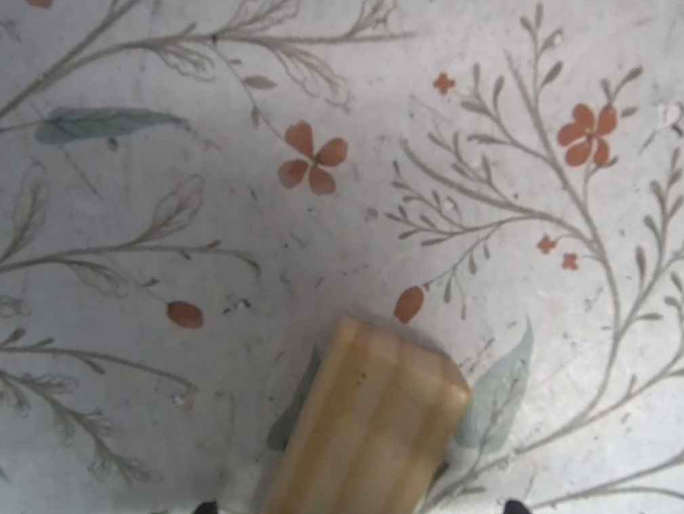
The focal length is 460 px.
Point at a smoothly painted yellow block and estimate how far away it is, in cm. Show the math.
Position in the image: (387, 401)
Endpoints: (286, 450), (415, 505)
Size in pixels = sqrt((415 - 286)**2 + (505 - 450)**2) = 140 px
True size ~ 2.9 cm
Distance from the camera = focal length * true size / size in pixels = 460 * 2.9 / 140 = 9.5 cm
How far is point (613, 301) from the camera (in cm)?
10.4
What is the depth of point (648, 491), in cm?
11.5
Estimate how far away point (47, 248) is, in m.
0.10
